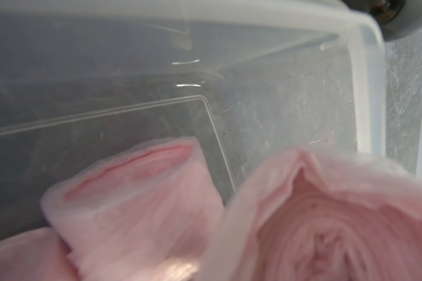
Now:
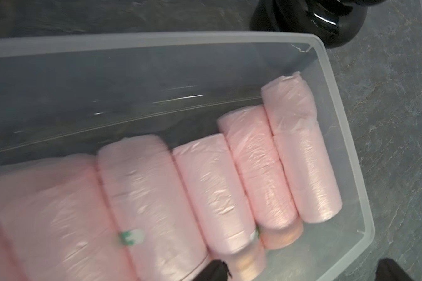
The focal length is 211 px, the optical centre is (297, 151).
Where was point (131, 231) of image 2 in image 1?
out of view
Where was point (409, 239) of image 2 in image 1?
hidden
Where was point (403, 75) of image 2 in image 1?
[401, 67]
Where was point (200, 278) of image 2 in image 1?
on the gripper
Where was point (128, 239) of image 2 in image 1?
out of view
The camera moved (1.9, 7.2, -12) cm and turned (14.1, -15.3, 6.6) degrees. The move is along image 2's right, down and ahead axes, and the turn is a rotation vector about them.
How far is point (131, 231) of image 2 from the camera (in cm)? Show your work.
Same point in image 1: out of view, so can't triangulate
Estimated depth ≈ 14.3 cm
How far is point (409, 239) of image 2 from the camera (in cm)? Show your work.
Same point in image 1: hidden, so can't triangulate
Estimated depth ≈ 37.3 cm
